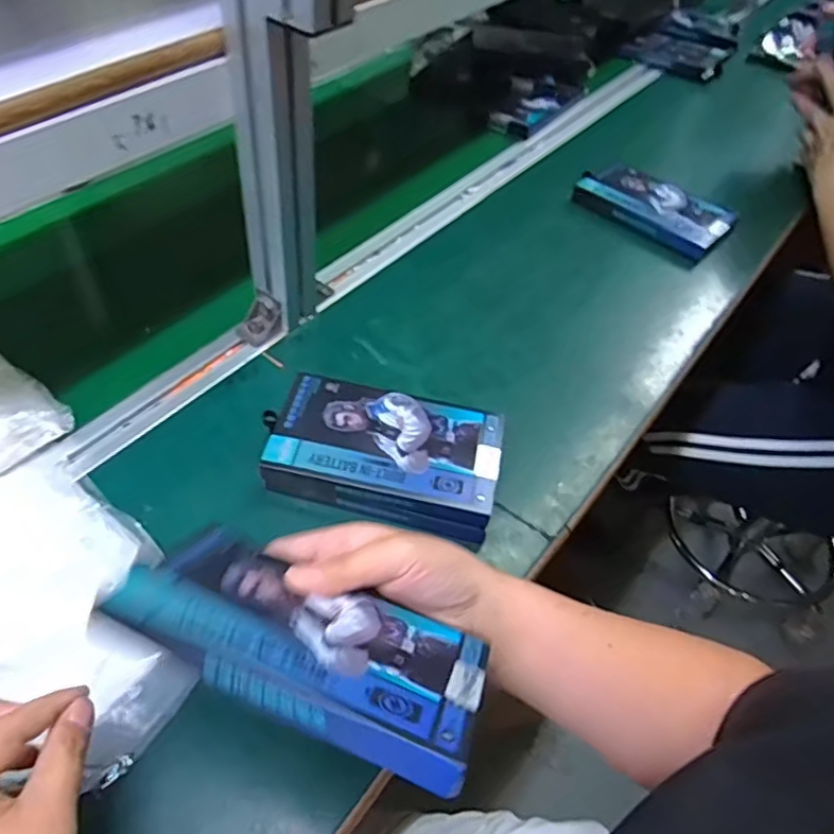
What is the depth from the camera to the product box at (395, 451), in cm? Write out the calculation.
Opposite edges: (263, 416), (498, 482)
Physical span parallel to the image plane: about 18.5 cm
Apparent span = sqrt((498 - 263)^2 + (482 - 416)^2) = 244 px
Focal length: about 640 px
Depth = focal length * physical span / apparent span = 640 * 18.5 / 244 = 48.5 cm
